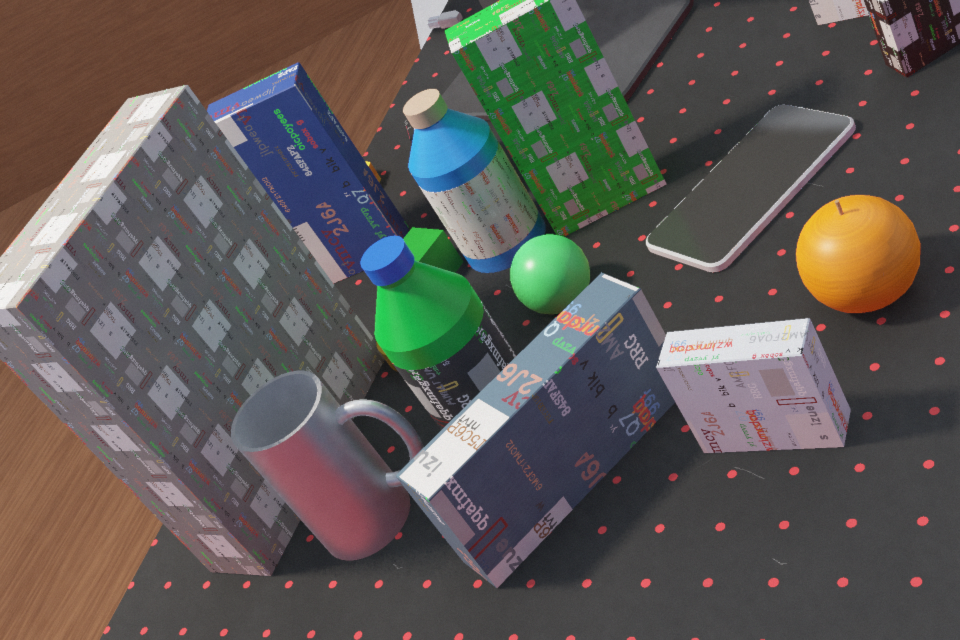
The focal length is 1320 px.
(1) camera to point <653, 52> distance pls
Solution: 1129 millimeters
(2) Length of the straight line joining the bottle at pixel <470, 183> and the box at pixel <755, 387>?
Solution: 319 millimeters
(3) The bottle at pixel <470, 183> — depth?
Solution: 970 millimeters
(4) Depth of the plug at pixel <445, 20> from the viewer?
Solution: 1366 millimeters
(5) Assess if point <85, 140> is at a larger distance from the camera than the box at pixel <755, 387>. Yes or no?
Solution: Yes
(6) For the log: distance between the plug at pixel <445, 20> and point <43, 190>?
Solution: 2725 millimeters
(7) How far is point <60, 190> from where the picture was taken?
Solution: 830 millimeters
(8) Need depth of point <496, 90> from the camera.
Solution: 932 millimeters
